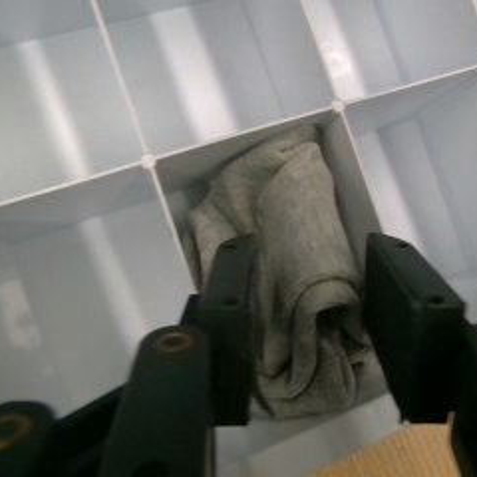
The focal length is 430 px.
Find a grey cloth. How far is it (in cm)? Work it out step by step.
Pixel: (269, 201)
Edge pixels: (240, 158), (322, 411)
Size in pixels = sqrt((322 - 240)^2 + (411 - 158)^2) = 266 px
Actual size ≈ 7.4 cm
Distance from the camera = focal length * actual size / size in pixels = 430 * 7.4 / 266 = 12.0 cm
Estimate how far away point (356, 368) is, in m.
0.096
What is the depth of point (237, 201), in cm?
13.4
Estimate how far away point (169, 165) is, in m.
0.128
